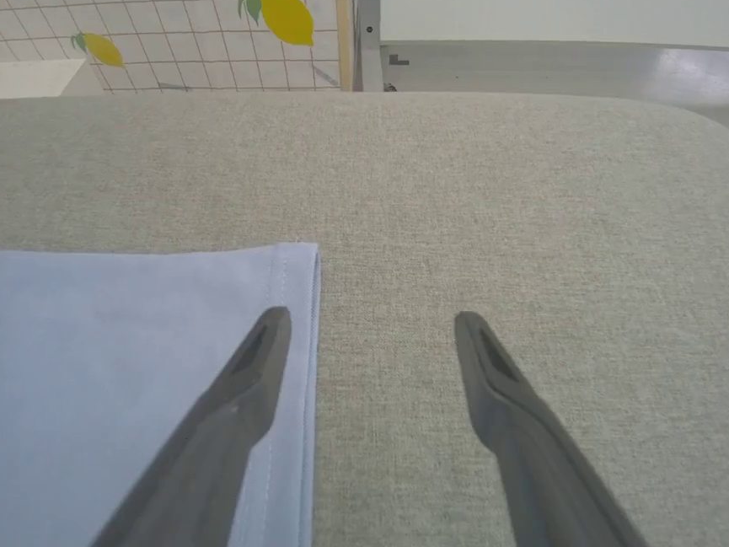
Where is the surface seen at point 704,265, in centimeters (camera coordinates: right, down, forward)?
(16.1, -0.4, 19.6)

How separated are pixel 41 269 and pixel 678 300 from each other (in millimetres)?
288

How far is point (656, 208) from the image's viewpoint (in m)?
0.219

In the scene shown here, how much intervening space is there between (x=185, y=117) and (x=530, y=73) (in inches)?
34.55

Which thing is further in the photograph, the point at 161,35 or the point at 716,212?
the point at 161,35

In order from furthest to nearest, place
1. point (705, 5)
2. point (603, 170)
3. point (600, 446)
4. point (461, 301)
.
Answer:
1. point (705, 5)
2. point (603, 170)
3. point (461, 301)
4. point (600, 446)

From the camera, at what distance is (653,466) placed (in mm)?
143

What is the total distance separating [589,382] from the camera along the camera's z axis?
160 mm

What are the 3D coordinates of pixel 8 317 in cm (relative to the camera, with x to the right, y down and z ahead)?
(-15.2, 1.9, 17.2)

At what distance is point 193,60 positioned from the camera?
74.4cm

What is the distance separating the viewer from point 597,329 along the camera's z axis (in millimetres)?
174

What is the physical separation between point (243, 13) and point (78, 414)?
2.366 feet

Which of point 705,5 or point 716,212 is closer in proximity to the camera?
point 716,212

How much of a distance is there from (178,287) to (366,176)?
0.371ft

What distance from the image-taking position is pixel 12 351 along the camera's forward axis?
0.162 m

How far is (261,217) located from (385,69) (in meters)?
0.838

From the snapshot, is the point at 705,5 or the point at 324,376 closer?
the point at 324,376

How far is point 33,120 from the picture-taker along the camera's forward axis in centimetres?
26.9

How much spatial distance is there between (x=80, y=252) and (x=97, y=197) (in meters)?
0.039

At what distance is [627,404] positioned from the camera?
0.155m

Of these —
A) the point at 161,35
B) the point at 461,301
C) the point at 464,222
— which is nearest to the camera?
the point at 461,301

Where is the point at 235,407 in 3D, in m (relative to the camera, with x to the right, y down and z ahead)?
(-0.023, 0.025, 0.075)

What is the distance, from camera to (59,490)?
0.439 feet
